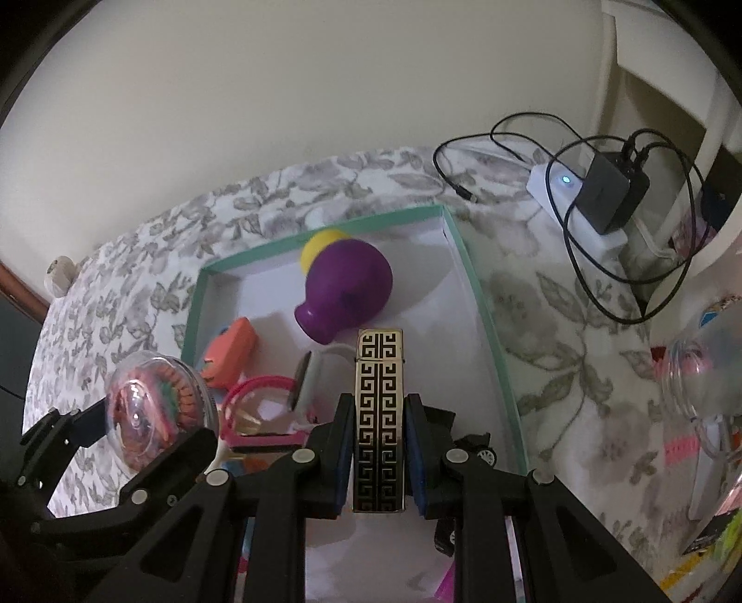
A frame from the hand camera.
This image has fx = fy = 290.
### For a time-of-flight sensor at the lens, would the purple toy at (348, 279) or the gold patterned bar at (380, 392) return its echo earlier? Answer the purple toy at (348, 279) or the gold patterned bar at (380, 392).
The gold patterned bar.

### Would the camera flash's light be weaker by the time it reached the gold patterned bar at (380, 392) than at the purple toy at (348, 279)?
No.

